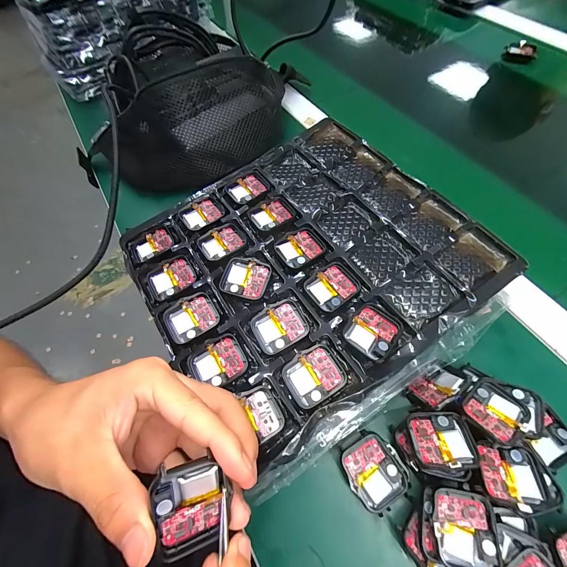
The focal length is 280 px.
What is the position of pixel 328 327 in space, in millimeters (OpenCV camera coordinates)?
(36, 35, 226)

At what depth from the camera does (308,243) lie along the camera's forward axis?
26.6cm

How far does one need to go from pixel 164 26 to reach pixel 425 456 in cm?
52.6

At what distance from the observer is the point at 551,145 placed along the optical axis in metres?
0.837

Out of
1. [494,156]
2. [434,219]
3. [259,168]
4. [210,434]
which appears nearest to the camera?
[210,434]

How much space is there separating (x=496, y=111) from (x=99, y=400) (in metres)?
1.153

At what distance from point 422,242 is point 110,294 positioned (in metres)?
1.167

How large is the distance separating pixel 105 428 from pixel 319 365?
14.1 cm

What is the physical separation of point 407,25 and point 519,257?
28.84 inches

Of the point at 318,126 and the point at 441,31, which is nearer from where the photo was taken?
the point at 318,126

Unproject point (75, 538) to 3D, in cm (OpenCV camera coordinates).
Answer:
(-20.9, 25.5, 28.2)

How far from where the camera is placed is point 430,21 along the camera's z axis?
61.9cm

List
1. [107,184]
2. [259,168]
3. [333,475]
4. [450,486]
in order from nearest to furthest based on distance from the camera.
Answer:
[450,486] → [333,475] → [259,168] → [107,184]

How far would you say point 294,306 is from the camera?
0.779ft

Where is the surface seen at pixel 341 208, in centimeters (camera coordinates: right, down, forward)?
(6.0, -7.6, 28.8)

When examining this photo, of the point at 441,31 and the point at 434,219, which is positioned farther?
the point at 441,31

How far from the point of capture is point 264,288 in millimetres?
244

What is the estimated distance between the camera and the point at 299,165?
32.1 cm

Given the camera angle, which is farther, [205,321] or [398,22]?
[398,22]

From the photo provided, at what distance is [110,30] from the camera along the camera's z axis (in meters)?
0.421

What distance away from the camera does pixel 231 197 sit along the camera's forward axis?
29.5cm

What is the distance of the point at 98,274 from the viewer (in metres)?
1.126

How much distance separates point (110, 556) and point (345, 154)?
479mm
